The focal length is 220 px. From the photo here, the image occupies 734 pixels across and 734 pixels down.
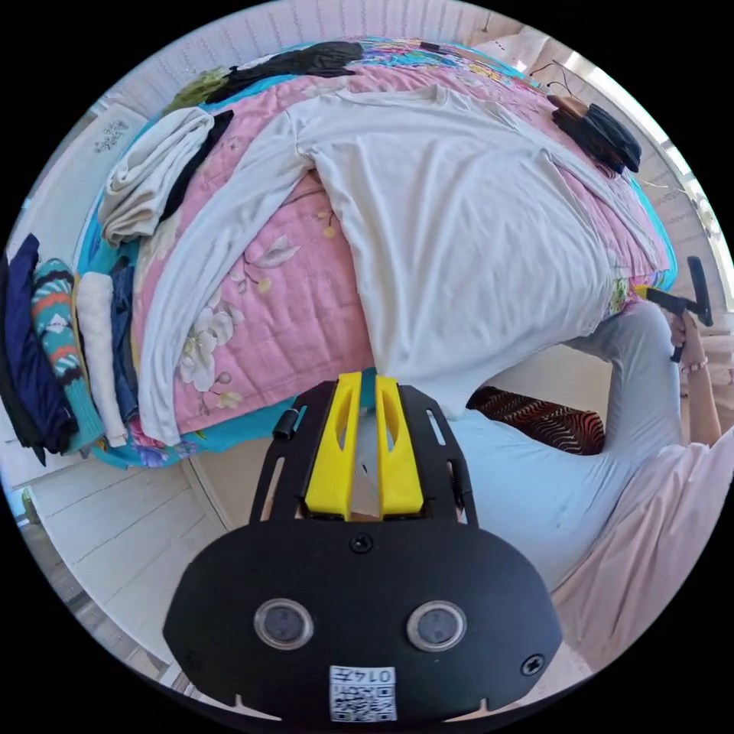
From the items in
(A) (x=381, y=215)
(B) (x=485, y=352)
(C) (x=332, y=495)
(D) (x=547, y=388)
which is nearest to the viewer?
(C) (x=332, y=495)

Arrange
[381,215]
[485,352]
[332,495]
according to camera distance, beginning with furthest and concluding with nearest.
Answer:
[485,352], [381,215], [332,495]

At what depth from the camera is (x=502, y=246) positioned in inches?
9.59

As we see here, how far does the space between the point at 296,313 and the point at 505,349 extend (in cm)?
31.5

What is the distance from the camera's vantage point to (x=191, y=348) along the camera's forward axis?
0.265 m

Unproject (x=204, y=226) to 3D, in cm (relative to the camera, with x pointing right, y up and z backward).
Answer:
(-27.6, 24.2, -23.9)

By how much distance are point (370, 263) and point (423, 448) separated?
23.5cm

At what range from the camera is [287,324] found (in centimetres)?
26.6

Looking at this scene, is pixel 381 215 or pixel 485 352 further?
pixel 485 352

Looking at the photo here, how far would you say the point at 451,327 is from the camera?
10.53 inches

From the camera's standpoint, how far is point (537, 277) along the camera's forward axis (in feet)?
0.818

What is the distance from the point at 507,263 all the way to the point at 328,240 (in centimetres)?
25.3

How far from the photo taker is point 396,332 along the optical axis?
25.9cm

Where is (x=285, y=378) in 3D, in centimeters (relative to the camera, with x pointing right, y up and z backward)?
(-12.0, -0.8, -28.6)

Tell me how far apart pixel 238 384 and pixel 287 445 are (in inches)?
10.37

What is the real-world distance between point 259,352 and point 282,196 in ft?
0.769

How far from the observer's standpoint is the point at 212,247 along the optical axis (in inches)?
9.55

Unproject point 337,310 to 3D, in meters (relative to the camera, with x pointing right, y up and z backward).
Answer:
(-0.043, 0.080, -0.263)

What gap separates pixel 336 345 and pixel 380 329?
0.196 ft

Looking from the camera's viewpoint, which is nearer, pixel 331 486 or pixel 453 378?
pixel 331 486

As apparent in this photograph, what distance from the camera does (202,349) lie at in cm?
26.7

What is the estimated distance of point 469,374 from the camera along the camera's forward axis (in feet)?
1.042

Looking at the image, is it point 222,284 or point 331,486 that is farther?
point 222,284
